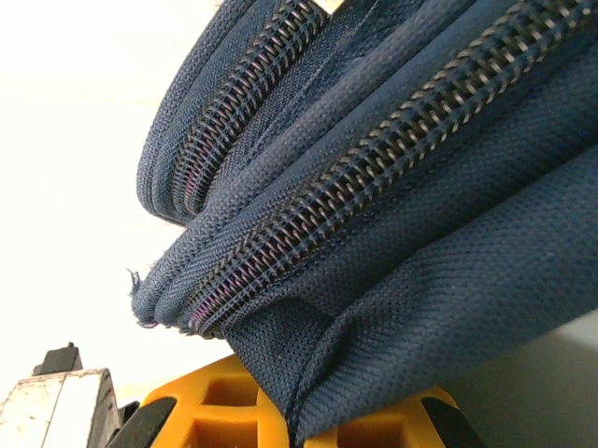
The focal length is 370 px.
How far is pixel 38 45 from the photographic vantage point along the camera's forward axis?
58.7cm

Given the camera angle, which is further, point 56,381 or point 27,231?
point 27,231

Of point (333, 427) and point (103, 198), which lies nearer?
point (333, 427)

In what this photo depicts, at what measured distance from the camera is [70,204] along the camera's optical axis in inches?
24.15

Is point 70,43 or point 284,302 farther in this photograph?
point 70,43

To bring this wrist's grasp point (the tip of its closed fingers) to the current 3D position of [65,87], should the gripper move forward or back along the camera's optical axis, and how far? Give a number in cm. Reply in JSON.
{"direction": "forward", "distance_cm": 51.2}

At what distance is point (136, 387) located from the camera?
0.67 metres

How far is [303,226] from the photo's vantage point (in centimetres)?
5.2

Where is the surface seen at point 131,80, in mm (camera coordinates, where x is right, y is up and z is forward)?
(-294, 251, 650)

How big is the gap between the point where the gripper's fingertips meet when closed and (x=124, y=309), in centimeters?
65.0

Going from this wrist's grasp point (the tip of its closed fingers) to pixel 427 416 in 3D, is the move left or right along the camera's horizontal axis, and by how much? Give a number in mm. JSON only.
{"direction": "right", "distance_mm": 20}

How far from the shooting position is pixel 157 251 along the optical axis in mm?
676

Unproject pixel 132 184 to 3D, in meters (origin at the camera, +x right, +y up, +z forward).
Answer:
(-0.294, 0.067, 0.655)

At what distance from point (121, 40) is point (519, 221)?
2.475ft

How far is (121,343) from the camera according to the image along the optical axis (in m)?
0.65

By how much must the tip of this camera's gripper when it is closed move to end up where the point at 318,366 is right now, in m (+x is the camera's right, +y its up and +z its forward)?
(0.002, 0.013, -0.040)

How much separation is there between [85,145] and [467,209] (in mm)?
701

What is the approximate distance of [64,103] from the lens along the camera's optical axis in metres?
0.61

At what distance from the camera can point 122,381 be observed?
65.5cm

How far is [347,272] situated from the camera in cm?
5.4

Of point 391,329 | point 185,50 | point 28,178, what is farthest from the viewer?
point 185,50

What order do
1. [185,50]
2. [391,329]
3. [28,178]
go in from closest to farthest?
[391,329], [28,178], [185,50]

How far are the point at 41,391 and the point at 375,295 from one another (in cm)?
8.7

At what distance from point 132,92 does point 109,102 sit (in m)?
0.04

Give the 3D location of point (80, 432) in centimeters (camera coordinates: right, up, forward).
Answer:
(-4.8, -4.7, 8.2)

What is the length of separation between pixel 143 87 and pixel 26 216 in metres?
0.29

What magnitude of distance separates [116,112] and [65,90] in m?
0.08
